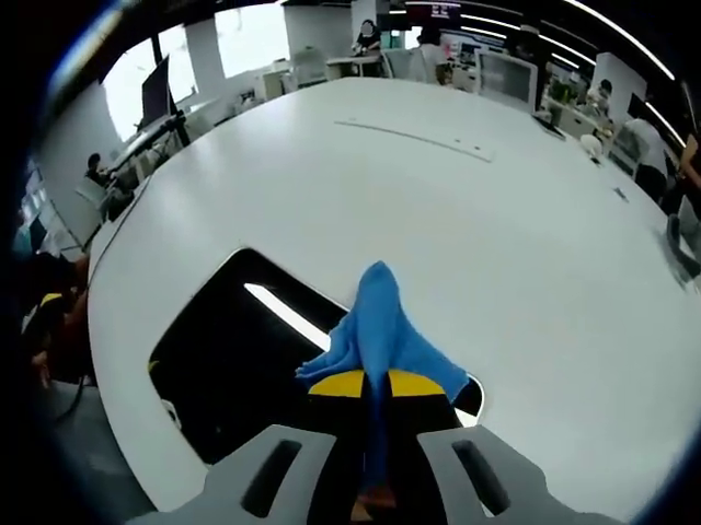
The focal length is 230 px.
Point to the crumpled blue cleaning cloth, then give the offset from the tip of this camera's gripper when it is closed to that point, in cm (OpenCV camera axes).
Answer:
(378, 334), offset (-0.4, -2.2, -1.5)

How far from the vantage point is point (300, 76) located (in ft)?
7.562

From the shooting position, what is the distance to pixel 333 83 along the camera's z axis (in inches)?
28.64

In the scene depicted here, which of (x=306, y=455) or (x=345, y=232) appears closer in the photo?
(x=306, y=455)

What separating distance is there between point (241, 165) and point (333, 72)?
3.604 metres

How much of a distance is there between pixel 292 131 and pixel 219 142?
21.3 centimetres

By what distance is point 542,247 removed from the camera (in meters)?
0.184

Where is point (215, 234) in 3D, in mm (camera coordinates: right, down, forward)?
(-163, -37, 214)

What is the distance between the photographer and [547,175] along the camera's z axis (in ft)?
0.890

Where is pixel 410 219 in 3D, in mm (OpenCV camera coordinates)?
(43, -45, 209)

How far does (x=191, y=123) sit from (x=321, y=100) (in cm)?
158.6

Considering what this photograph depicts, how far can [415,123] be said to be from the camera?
0.369 m

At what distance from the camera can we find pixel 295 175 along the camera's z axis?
0.876 ft

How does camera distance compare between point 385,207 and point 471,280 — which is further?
point 385,207

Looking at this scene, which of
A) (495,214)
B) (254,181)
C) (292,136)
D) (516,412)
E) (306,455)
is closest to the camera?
(306,455)

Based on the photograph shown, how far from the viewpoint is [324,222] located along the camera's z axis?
211mm

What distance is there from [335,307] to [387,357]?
58mm

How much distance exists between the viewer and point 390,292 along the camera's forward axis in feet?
0.414
